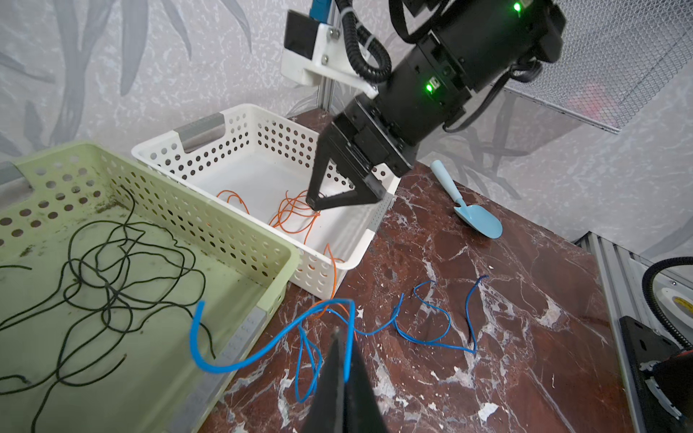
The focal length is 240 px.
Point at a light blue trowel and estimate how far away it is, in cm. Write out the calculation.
Location: (477, 217)
Opposite edges: (433, 172), (498, 237)
Span in the image = sqrt((498 - 433)**2 + (237 - 172)**2) = 92 px
Actual span ~ 18.2 cm
Depth = focal length * actual span / span in the image = 240 * 18.2 / 92 = 47.5 cm
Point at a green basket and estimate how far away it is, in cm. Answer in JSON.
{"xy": [157, 394], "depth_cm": 20.5}
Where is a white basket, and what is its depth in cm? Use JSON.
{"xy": [258, 163], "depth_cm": 44.8}
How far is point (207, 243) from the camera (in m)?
0.29
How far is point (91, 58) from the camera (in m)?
0.32
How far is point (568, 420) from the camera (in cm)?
26.3
